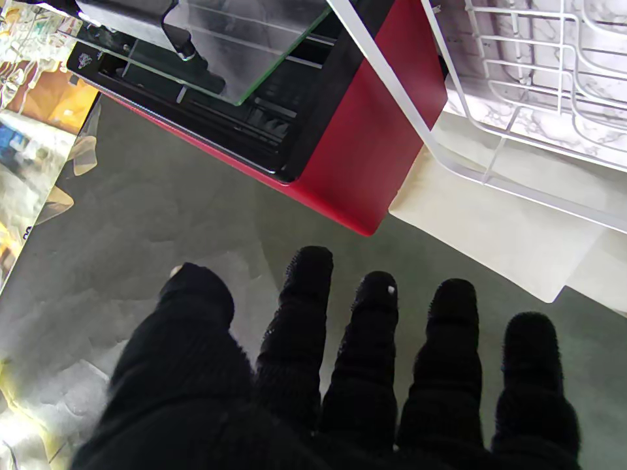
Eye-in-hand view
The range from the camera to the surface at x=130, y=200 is 879 mm.
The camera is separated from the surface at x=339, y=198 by 304 mm.
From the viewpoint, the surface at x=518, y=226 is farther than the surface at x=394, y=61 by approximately 258 mm.
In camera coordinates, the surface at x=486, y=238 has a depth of 555 mm.
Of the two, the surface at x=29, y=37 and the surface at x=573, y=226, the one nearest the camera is the surface at x=573, y=226.
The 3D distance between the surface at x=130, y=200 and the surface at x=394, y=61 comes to 775 mm.
